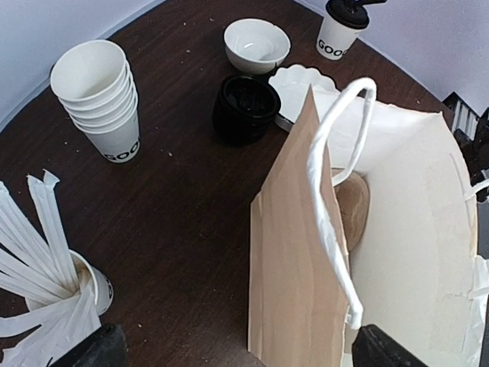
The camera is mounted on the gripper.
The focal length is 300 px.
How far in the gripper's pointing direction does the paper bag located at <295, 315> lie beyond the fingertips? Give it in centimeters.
8.3
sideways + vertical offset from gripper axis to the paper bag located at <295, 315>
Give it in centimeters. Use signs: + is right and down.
4.0, 7.8
